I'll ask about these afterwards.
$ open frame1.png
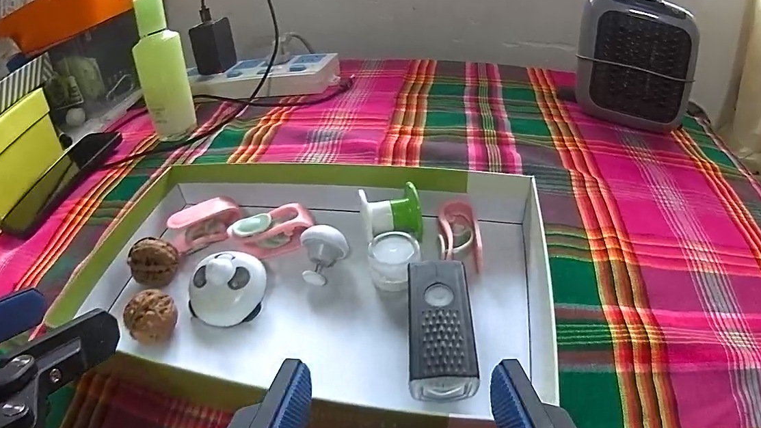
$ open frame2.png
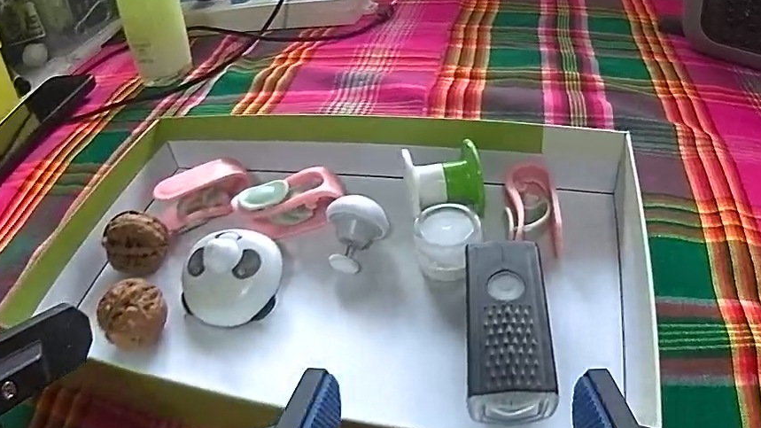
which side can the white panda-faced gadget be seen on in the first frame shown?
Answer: left
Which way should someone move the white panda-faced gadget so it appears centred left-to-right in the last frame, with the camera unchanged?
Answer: right
